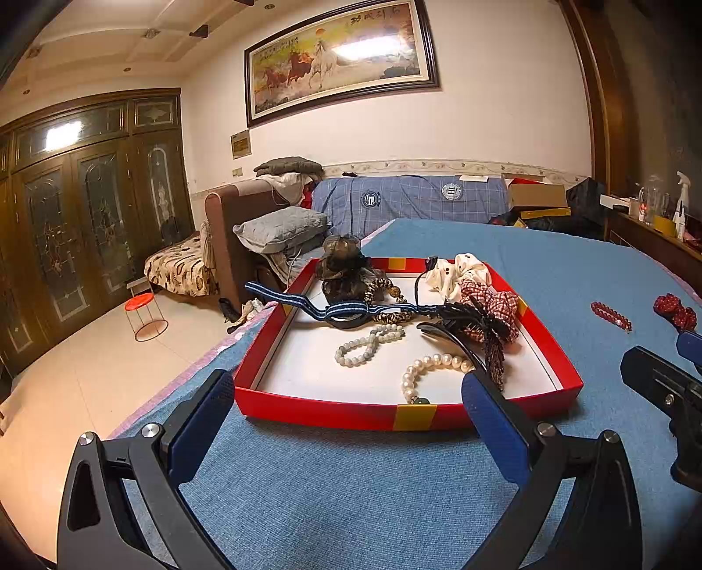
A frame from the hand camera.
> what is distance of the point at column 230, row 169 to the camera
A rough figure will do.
107 inches, roughly.
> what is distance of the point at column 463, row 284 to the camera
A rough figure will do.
11 inches, roughly.
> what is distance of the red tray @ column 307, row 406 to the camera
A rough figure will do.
6 inches, roughly.
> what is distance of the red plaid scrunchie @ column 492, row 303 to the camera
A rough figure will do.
10 inches, roughly.
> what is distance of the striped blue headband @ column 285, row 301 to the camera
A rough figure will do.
11 inches, roughly.
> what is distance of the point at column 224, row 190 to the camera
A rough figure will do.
61 inches, roughly.
